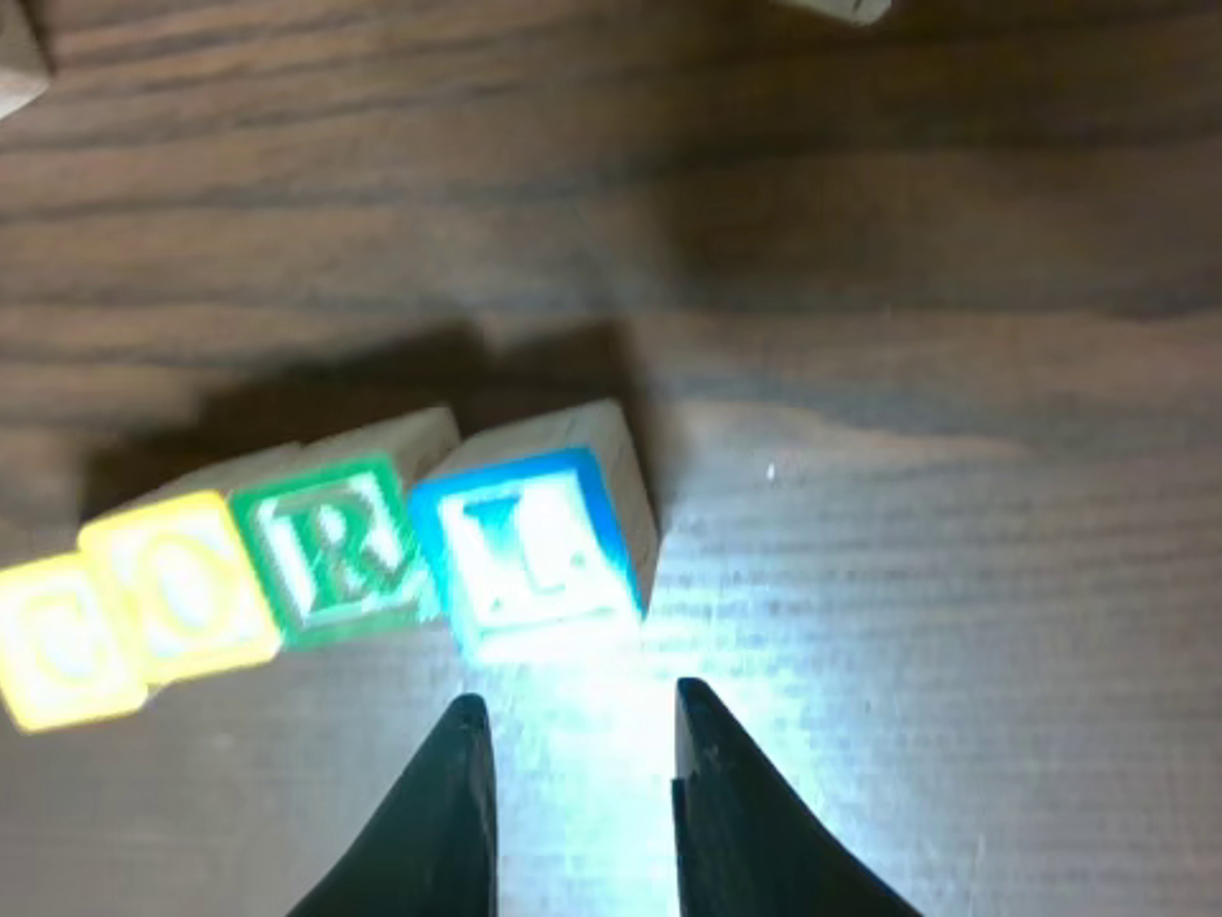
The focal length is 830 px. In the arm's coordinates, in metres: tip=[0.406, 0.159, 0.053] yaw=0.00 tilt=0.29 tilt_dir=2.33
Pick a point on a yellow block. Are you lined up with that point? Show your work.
Yellow block: pixel (166, 548)
Going straight down, the gripper lands at: (599, 638)
Offset right in the picture ≈ -0.072 m
Offset up in the picture ≈ 0.009 m
Picture right, in the arm's axes = (cos(yaw), sin(yaw)) = (cos(0.00), sin(0.00)) = (1.000, 0.000)
Picture up, in the arm's axes = (-sin(yaw), cos(yaw)) = (0.000, 1.000)
Move = offset right · picture right + offset up · picture up = -0.072 · (1.000, 0.000) + 0.009 · (0.000, 1.000) = (-0.072, 0.009) m
New position = tip + move = (0.406, 0.159) + (-0.072, 0.009) = (0.334, 0.168) m
Length of the move = √((-0.072)² + 0.009²) = 0.073 m
Lined up (within 0.02 m)? 0.073 ≥ 0.02, so no
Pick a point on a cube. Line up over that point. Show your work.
Cube: pixel (533, 520)
Going straight down, the gripper lands at: (599, 638)
Offset right in the picture ≈ -0.010 m
Offset up in the picture ≈ 0.018 m
Picture right, in the arm's axes = (cos(yaw), sin(yaw)) = (cos(0.00), sin(0.00)) = (1.000, 0.000)
Picture up, in the arm's axes = (-sin(yaw), cos(yaw)) = (0.000, 1.000)
Move = offset right · picture right + offset up · picture up = -0.010 · (1.000, 0.000) + 0.018 · (0.000, 1.000) = (-0.010, 0.018) m
New position = tip + move = (0.406, 0.159) + (-0.010, 0.018) = (0.396, 0.177) m
Length of the move = √((-0.010)² + 0.018²) = 0.021 m
Lined up to begin with (within 0.02 m)? 0.021 ≥ 0.02, so no
